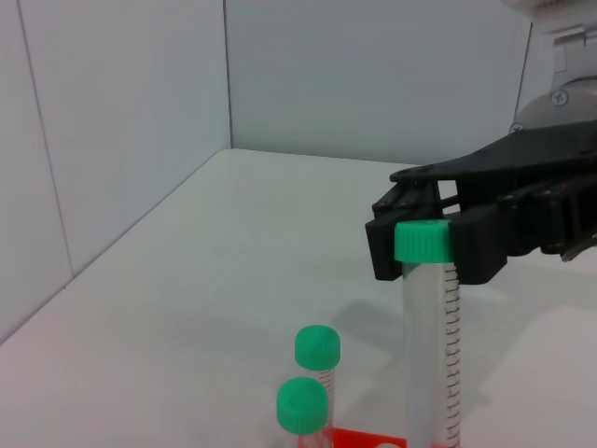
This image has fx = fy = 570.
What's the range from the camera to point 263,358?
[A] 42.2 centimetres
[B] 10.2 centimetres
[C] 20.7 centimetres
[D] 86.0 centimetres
A
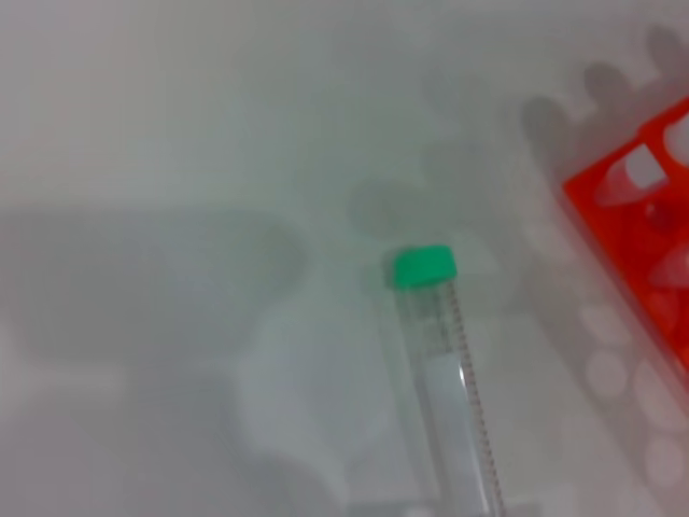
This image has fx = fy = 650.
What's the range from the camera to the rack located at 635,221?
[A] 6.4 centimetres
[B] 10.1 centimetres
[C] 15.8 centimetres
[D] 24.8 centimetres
D
